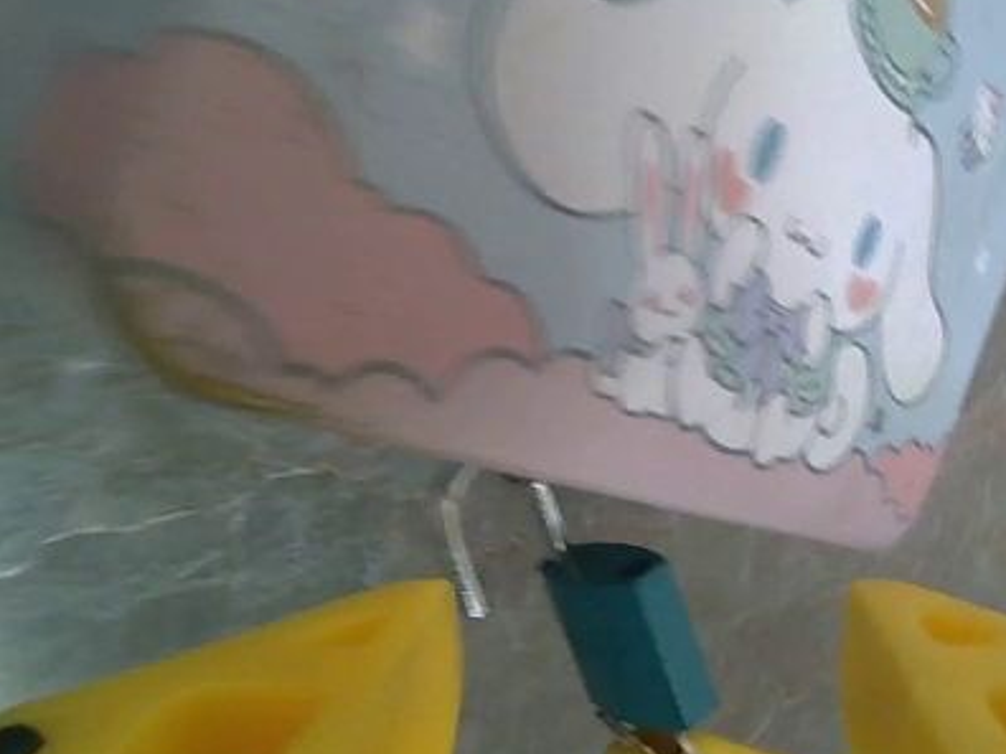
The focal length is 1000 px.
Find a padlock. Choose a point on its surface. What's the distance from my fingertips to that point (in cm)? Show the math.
Where the fingertips would meet: pixel (648, 628), depth ≈ 9.4 cm
Padlock: pixel (631, 630), depth ≈ 14.2 cm
Ahead = object depth - fingertip depth = 14.2 - 9.4 = 4.8 cm
Right of the fingertips ≈ -0.2 cm
Down from the fingertips ≈ 1.8 cm
Total distance = sqrt(ahead^2 + right^2 + down^2) = sqrt(4.8^2 + (-0.2)^2 + 1.8^2) = 5.1 cm
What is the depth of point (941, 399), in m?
0.19
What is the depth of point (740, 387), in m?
0.13
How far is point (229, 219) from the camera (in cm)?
7.4
